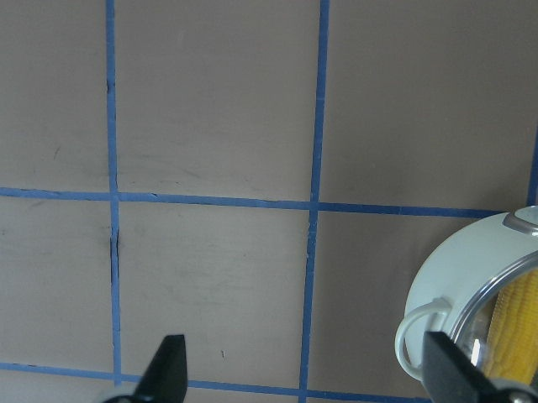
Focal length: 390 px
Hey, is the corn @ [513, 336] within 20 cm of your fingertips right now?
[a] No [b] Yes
a
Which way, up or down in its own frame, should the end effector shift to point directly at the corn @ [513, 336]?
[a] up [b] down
b
